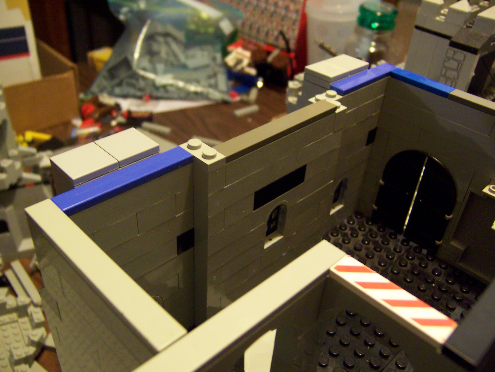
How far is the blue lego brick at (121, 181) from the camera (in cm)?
15.4
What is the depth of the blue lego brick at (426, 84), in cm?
23.5
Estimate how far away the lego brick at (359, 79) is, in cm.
23.5
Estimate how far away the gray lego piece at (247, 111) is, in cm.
79.9
